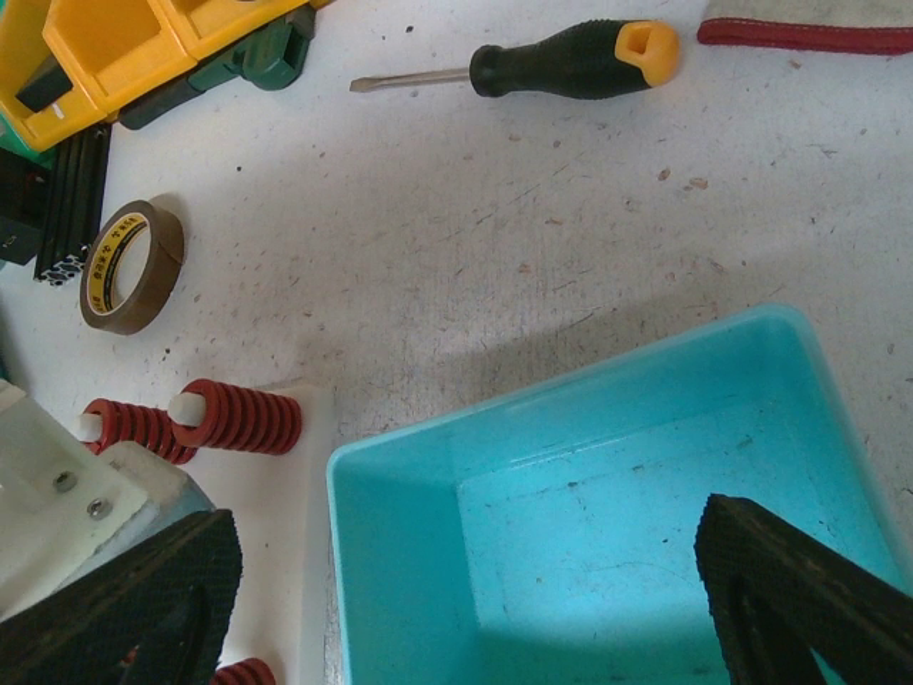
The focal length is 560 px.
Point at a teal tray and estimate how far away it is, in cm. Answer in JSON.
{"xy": [614, 514], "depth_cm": 20.0}
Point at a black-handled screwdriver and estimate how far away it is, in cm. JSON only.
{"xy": [571, 57], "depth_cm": 23.5}
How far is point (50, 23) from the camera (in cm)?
42.8
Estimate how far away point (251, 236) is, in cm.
35.7
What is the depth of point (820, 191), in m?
0.194
